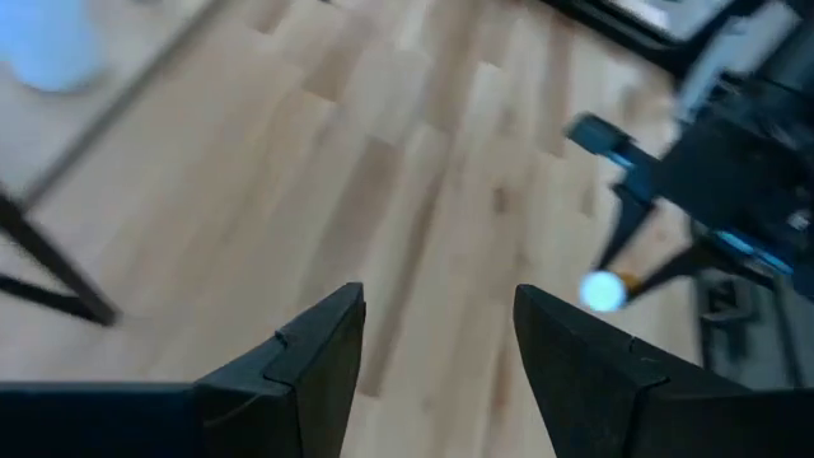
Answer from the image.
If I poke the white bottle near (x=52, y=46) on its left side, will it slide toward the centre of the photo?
Yes.
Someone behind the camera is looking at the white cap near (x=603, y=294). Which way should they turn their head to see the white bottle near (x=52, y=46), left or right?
Left.
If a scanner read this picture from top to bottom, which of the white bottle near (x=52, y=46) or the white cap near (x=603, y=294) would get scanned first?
The white bottle.
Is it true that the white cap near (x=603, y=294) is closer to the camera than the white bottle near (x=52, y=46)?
No.
